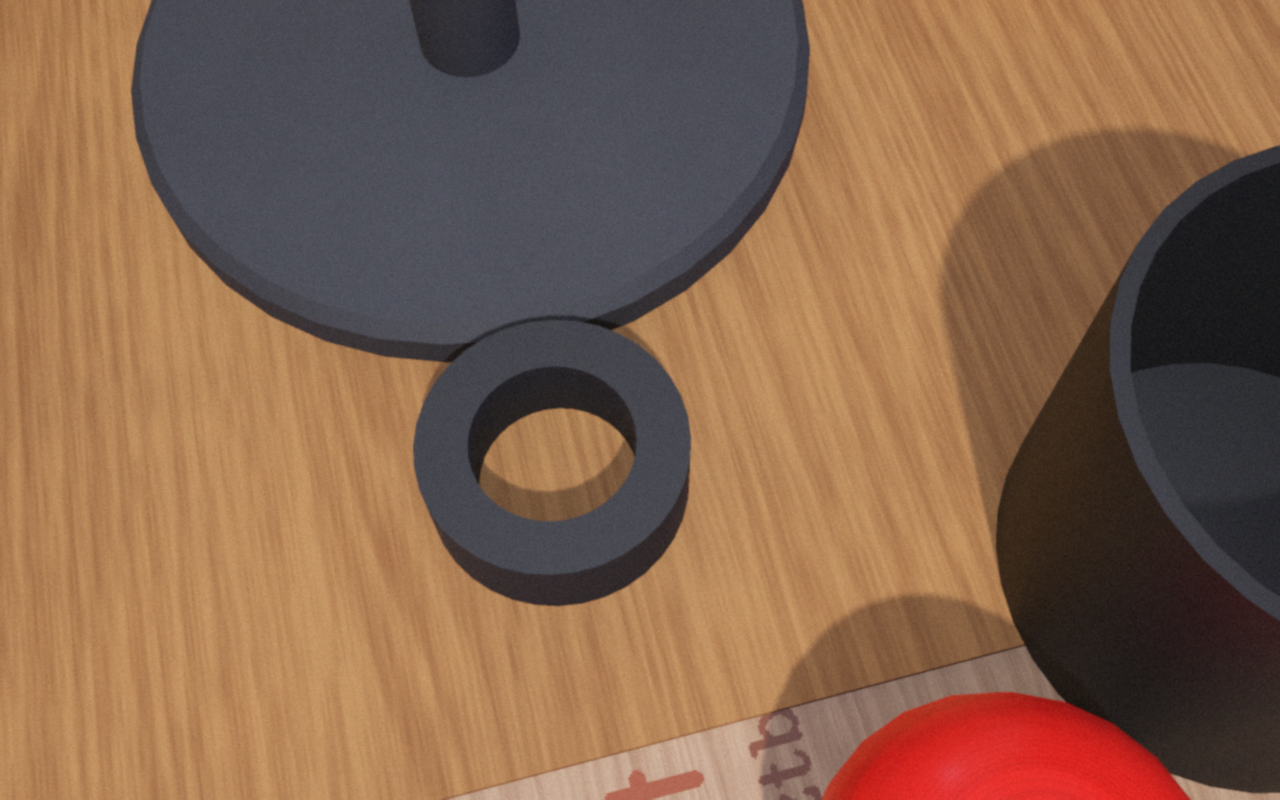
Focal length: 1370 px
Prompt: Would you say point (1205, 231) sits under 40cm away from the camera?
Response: yes

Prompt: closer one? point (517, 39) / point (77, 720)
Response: point (77, 720)

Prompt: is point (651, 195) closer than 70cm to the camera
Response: yes

